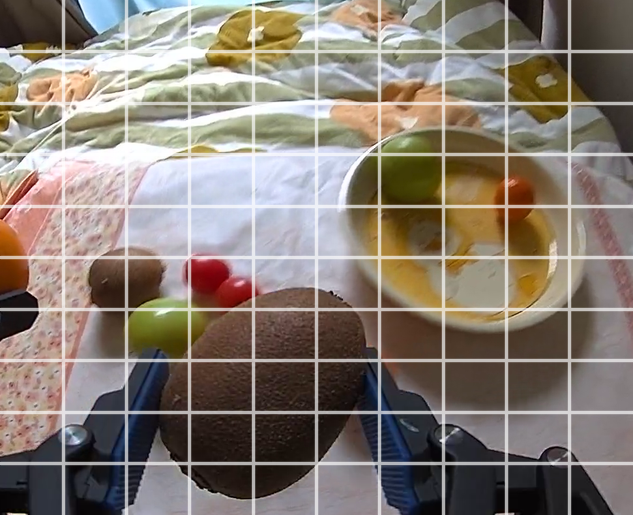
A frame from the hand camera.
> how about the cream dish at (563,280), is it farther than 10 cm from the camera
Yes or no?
yes
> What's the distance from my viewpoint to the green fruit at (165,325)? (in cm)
23.0
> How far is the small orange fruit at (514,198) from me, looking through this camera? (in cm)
28.6
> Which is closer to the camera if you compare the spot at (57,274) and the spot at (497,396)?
spot at (497,396)
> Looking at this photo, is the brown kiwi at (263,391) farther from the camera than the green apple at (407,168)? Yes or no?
no
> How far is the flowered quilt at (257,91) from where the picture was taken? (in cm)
77.2
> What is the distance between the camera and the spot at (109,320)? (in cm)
28.7
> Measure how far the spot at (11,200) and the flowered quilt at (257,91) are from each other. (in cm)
54.4
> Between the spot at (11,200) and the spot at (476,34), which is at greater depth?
spot at (476,34)
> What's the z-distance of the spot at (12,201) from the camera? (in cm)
37.3
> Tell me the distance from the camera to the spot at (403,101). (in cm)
73.1
